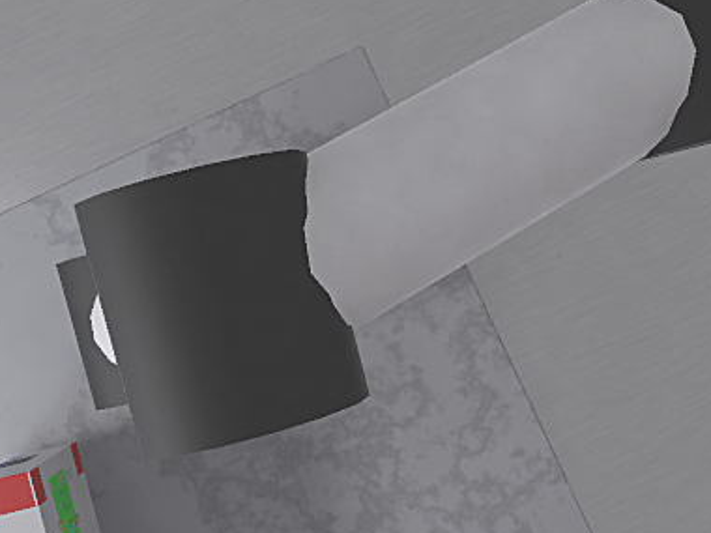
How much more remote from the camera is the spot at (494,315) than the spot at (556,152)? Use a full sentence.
The front-to-back separation from the spot at (556,152) back to the spot at (494,315) is 147.8 cm.
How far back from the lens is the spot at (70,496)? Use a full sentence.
By my estimate, the spot at (70,496) is 106.1 cm from the camera.
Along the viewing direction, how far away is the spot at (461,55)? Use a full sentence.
Relative to the camera, the spot at (461,55) sits at a depth of 206.4 cm.
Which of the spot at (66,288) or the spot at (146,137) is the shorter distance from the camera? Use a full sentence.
Of the spot at (66,288) and the spot at (146,137), nearest the camera position is the spot at (66,288).
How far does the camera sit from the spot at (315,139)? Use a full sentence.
The camera sees the spot at (315,139) at a depth of 112.6 cm.
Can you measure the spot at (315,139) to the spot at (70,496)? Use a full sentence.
Going straight from the spot at (315,139) to the spot at (70,496) covers 34.5 cm.
